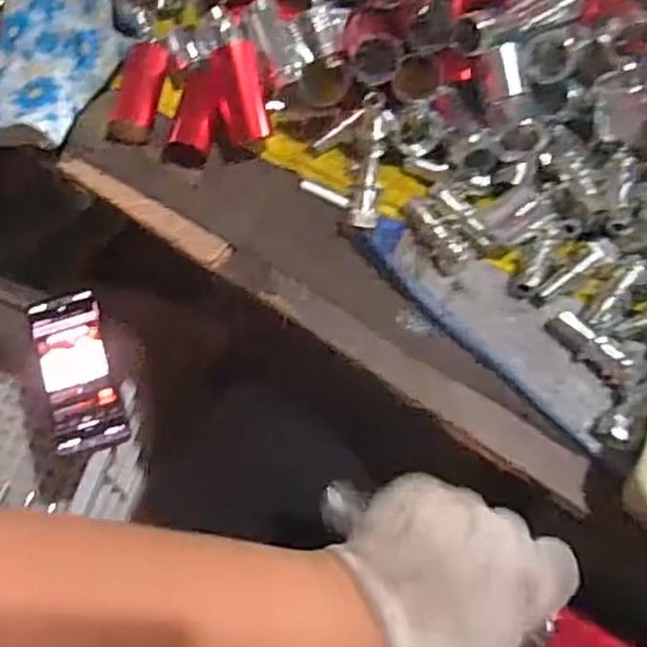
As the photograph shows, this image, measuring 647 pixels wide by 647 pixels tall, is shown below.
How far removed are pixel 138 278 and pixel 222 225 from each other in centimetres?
67.6

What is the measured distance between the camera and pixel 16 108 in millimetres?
439

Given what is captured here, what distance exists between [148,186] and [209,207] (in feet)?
0.14

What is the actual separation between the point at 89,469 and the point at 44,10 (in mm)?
416

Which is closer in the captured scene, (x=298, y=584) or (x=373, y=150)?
(x=298, y=584)

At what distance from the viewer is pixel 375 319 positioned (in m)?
0.45

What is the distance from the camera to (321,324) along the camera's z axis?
44.8 centimetres

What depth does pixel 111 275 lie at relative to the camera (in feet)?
3.50

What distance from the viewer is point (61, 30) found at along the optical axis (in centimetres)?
46.1

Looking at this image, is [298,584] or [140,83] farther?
[140,83]

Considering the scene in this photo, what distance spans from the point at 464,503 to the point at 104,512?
0.54 metres

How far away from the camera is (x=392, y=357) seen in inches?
17.52

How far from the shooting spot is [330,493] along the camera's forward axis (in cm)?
42.0

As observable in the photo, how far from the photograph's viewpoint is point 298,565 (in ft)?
1.08

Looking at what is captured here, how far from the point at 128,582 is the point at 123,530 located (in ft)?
0.07

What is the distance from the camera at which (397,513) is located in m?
0.37

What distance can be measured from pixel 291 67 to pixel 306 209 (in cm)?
9.3

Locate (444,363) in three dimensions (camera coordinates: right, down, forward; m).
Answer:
(0.064, 0.020, 0.447)

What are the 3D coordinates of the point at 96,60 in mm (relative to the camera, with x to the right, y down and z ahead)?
(-155, -180, 462)

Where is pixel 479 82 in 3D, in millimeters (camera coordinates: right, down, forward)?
(95, -156, 482)

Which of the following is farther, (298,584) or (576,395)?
(576,395)
